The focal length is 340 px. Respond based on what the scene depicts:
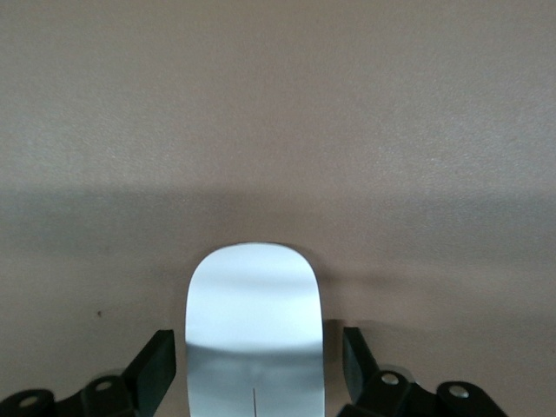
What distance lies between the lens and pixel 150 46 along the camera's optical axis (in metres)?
0.15

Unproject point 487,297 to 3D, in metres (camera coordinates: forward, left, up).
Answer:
(0.151, -0.094, -0.039)

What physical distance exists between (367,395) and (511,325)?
0.10 metres

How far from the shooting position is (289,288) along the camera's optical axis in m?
0.14

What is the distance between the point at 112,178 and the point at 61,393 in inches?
4.29

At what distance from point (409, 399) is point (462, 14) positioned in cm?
15.1

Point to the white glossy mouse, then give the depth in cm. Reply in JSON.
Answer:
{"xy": [254, 322], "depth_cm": 14.0}

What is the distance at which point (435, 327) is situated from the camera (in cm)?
15.3

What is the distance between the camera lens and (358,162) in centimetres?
14.8

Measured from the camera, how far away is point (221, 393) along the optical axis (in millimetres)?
139

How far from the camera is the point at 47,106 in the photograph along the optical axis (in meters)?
0.15

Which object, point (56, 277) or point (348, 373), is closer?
point (348, 373)

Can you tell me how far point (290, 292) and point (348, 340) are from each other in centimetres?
3.1

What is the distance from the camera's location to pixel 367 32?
143 mm

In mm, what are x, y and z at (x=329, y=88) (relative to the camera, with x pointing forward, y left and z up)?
(146, -21, 54)

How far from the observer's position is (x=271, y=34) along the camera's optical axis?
0.14 metres
